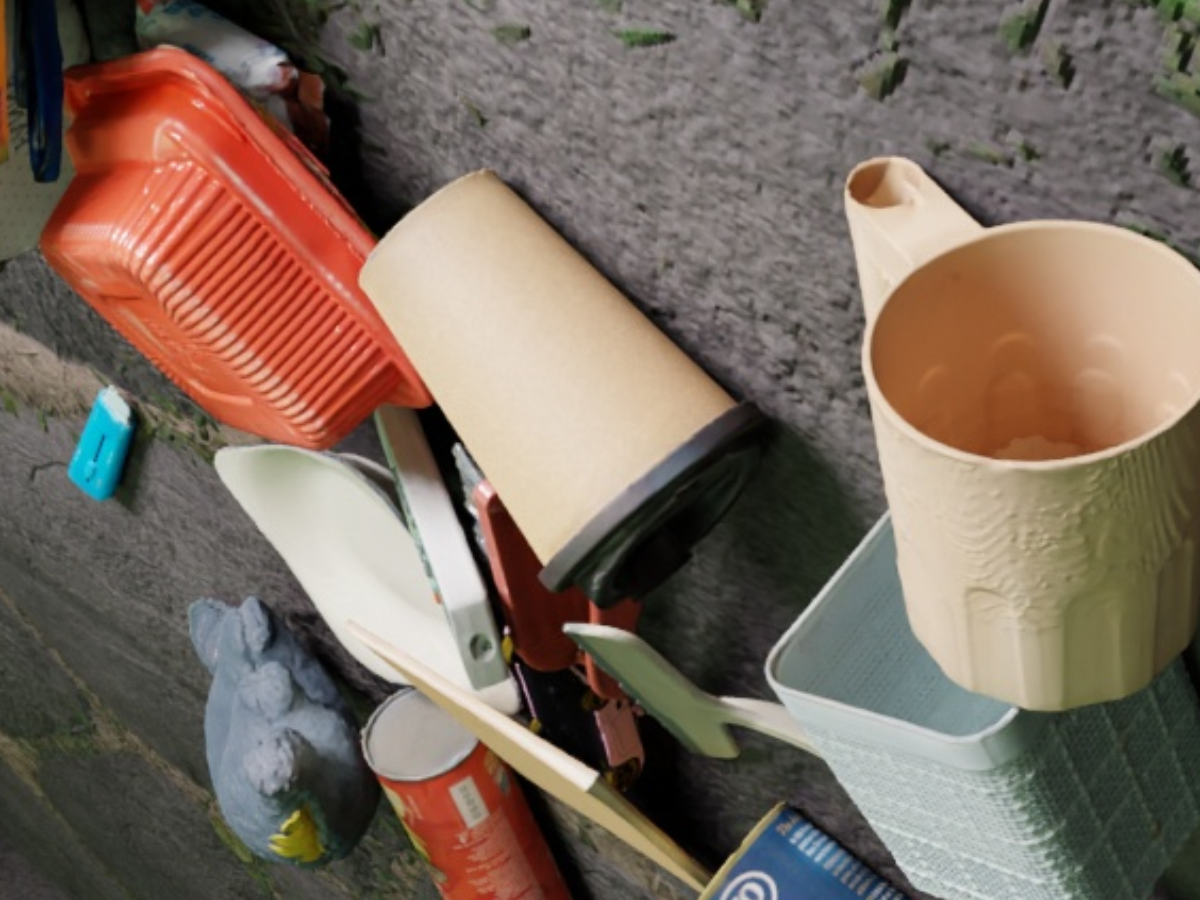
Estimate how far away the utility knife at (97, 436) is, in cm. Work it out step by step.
Edge pixels: (123, 394), (85, 494)
Real size parallel to the image plane ≈ 6.4 cm
Size in pixels = √((123 - 85)² + (494 - 394)²) = 107 px
Focal length ≈ 1950 px
Distance from the camera = focal length · real size / size in pixels = 1950 · 6.4 / 107 = 116.6 cm
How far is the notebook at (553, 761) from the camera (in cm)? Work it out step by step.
Edge pixels: (358, 637), (712, 875)
Real size parallel to the image plane ≈ 20.1 cm
Size in pixels = √((712 - 358)² + (875 - 637)²) = 427 px
Distance from the camera = focal length · real size / size in pixels = 1950 · 20.1 / 427 = 91.8 cm
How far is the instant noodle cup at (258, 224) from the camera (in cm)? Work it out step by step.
Edge pixels: (66, 73), (425, 406)
Real size parallel to the image plane ≈ 19.1 cm
Size in pixels = √((425 - 66)² + (406 - 73)²) = 490 px
Distance from the camera = focal length · real size / size in pixels = 1950 · 19.1 / 490 = 76.0 cm
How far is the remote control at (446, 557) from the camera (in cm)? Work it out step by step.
Edge pixels: (392, 407), (504, 708)
Real size parallel to the image plane ≈ 13.4 cm
Size in pixels = √((504 - 392)² + (708 - 407)²) = 321 px
Distance from the camera = focal length · real size / size in pixels = 1950 · 13.4 / 321 = 81.4 cm
